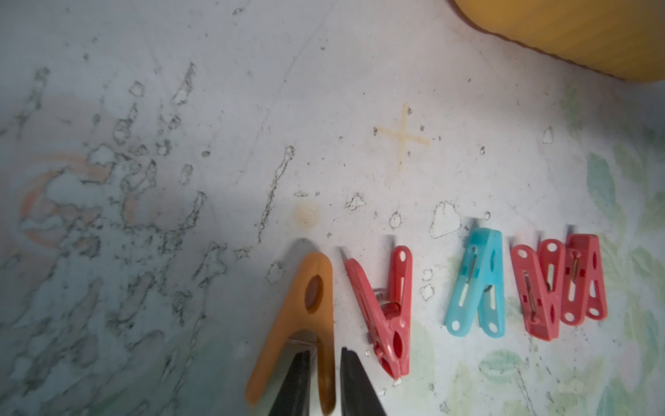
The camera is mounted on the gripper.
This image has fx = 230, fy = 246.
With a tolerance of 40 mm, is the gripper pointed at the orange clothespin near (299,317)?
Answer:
Yes
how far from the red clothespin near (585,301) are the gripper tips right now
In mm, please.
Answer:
Approximately 174 mm
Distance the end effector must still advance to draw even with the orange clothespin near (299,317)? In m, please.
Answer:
Approximately 0.005 m
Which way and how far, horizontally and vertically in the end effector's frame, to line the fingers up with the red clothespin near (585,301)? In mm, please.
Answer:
Right: 166 mm, then down: 20 mm
